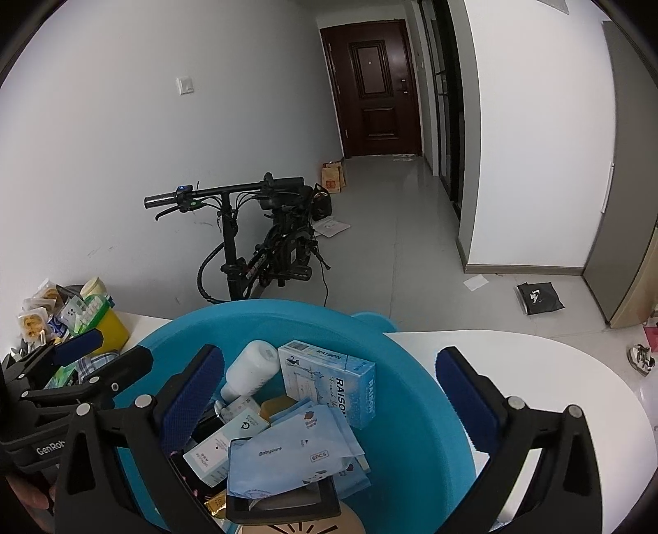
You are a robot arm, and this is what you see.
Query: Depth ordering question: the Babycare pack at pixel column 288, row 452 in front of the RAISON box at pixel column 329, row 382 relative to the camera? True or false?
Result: true
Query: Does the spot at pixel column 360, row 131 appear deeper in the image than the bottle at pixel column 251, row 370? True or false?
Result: true
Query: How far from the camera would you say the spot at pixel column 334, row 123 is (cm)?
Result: 309.9 cm
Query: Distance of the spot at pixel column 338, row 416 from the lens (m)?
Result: 0.136 m
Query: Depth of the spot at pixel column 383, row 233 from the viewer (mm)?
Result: 1832 mm
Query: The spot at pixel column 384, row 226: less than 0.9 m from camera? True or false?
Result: false
